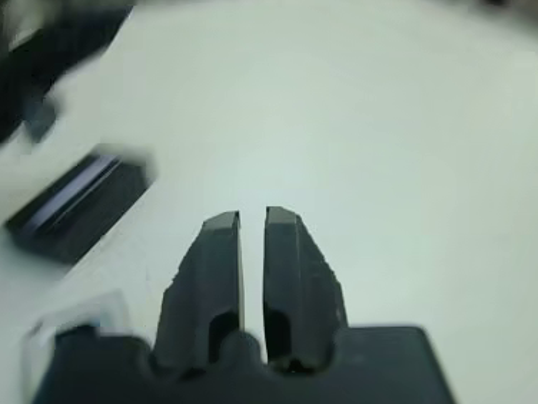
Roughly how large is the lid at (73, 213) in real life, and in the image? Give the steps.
Real size ≈ 11.6 cm
Edge pixels: (30, 251), (139, 158)
Size in pixels = √((139 − 30)² + (251 − 158)²) = 143 px
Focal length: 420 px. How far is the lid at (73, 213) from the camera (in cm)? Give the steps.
Distance from the camera = focal length × real size ÷ size in pixels = 420 × 11.6 ÷ 143 = 34.1 cm
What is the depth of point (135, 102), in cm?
50.2
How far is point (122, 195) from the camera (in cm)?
34.1
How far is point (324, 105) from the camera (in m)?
0.46
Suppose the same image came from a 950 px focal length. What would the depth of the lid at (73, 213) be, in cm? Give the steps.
Distance from the camera = focal length × real size ÷ size in pixels = 950 × 11.6 ÷ 143 = 77.1 cm
